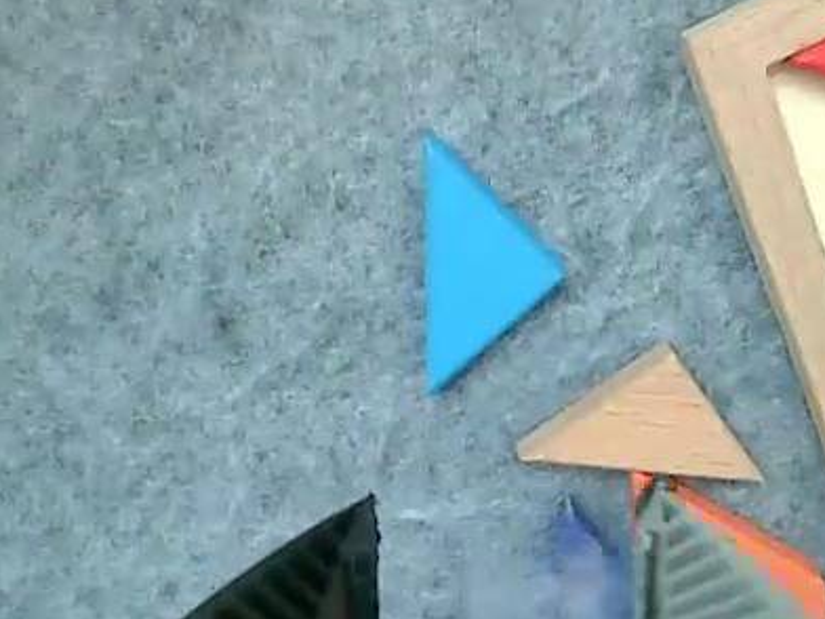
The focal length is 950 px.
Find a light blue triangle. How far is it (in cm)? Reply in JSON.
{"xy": [483, 268], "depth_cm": 16.5}
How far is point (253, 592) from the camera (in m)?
0.110
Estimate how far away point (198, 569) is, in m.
0.202
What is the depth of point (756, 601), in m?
0.106
